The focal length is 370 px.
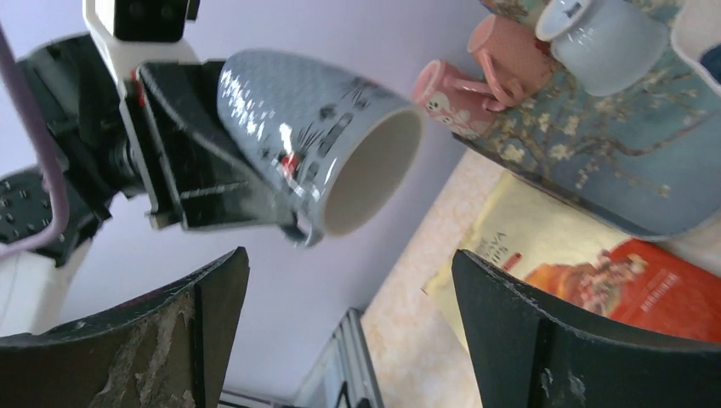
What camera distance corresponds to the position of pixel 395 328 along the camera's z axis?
58.5 centimetres

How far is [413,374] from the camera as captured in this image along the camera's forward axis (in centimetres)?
49.9

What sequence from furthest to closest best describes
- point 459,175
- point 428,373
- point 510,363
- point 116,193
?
1. point 459,175
2. point 428,373
3. point 116,193
4. point 510,363

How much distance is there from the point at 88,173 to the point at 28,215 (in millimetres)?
47

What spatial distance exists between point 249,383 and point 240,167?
755 mm

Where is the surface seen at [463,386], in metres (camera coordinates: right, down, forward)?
(0.116, 0.203, 0.413)

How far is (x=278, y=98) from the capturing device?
0.15m

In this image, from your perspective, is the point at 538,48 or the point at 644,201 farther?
the point at 538,48

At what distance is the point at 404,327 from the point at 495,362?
0.48 m

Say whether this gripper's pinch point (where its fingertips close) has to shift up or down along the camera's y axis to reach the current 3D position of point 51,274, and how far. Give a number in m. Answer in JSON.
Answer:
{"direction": "down", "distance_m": 0.033}

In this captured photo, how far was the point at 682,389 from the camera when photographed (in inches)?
1.92

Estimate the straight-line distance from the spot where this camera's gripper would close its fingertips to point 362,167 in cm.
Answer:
4.0

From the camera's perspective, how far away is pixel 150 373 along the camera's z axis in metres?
0.08

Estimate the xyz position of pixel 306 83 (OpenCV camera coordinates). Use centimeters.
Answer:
(-2.2, -5.0, 14.9)

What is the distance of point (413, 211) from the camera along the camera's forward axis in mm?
703

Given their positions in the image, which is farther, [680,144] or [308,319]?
[308,319]

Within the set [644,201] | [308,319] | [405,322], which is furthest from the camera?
[308,319]

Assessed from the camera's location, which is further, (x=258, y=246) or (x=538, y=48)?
(x=258, y=246)

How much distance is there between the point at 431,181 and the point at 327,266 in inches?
10.10

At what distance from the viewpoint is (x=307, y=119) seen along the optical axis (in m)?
0.14

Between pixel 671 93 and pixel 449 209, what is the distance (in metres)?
0.31

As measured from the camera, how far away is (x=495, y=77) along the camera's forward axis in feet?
1.56

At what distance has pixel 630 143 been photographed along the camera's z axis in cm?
34.5

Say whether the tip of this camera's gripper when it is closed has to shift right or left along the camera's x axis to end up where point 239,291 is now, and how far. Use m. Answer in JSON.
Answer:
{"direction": "left", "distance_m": 0.041}

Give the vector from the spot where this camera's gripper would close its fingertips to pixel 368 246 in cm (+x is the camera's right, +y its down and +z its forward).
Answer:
(1.9, 5.6, 56.7)

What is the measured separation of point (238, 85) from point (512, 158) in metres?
0.42

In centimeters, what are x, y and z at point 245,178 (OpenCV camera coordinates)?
(-5.9, -1.4, 18.8)
